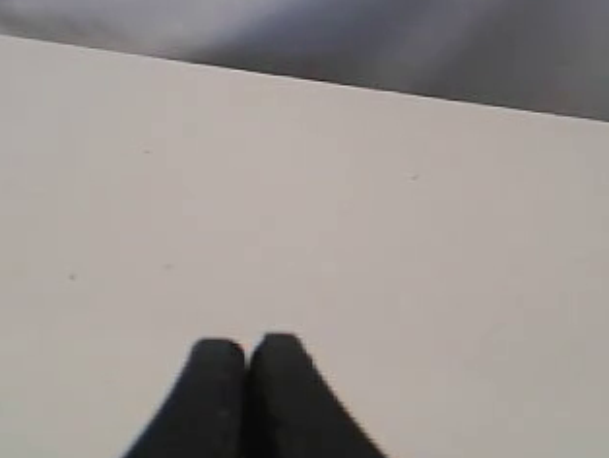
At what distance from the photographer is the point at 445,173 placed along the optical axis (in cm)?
59.9

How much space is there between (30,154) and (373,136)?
222 millimetres

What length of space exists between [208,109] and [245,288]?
201 millimetres

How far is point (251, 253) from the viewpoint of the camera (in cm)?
49.5

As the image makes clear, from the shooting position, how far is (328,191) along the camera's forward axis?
22.07 inches

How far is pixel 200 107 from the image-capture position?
0.63 meters

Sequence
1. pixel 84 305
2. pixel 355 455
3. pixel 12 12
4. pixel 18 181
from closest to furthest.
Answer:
pixel 355 455 < pixel 84 305 < pixel 18 181 < pixel 12 12

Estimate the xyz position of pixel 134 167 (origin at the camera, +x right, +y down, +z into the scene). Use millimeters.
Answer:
(-100, -36, 554)

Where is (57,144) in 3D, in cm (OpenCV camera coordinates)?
(-14.9, -5.1, 56.4)

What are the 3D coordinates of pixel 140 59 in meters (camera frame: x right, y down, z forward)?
(-0.120, -0.125, 0.690)

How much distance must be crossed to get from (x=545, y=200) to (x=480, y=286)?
4.50 inches

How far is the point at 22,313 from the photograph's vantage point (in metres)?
0.43

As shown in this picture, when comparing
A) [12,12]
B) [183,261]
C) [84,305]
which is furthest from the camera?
[12,12]

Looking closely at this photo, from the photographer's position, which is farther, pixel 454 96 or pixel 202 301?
pixel 454 96

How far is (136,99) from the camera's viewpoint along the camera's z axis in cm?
63.3

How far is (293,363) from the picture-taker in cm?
11.0

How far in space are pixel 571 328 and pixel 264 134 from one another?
0.23 metres

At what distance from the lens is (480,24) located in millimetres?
846

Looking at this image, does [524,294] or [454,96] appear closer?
[524,294]

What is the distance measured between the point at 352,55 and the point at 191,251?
0.42 m

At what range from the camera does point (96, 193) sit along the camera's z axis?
20.62 inches

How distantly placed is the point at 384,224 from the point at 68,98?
232 mm

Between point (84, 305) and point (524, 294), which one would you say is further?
point (524, 294)
